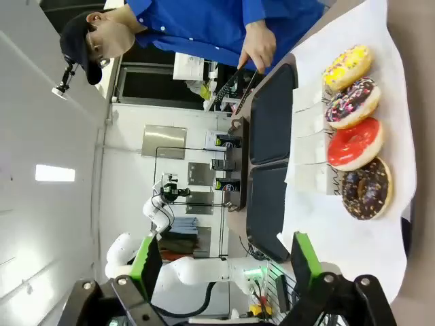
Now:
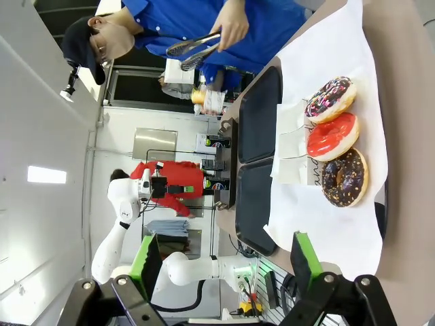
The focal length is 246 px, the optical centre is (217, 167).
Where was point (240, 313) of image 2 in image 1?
[249, 316]
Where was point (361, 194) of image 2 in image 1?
[384, 208]
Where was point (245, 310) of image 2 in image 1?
[255, 313]
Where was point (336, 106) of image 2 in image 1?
[360, 111]
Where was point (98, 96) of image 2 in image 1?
[107, 93]
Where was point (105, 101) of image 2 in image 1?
[114, 98]
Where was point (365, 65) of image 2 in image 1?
[390, 66]
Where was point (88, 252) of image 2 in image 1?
[97, 251]
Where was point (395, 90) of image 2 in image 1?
[423, 95]
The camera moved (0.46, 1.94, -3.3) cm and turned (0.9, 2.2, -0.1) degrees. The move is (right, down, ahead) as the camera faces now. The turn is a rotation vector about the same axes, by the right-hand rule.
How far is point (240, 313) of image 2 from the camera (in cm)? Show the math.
In image 1: (249, 316)
Lens distortion: too large to triangulate
Depth ~ 103.2 cm
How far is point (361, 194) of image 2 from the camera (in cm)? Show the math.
In image 1: (384, 208)
Lens distortion: too large to triangulate
Depth ~ 30.0 cm
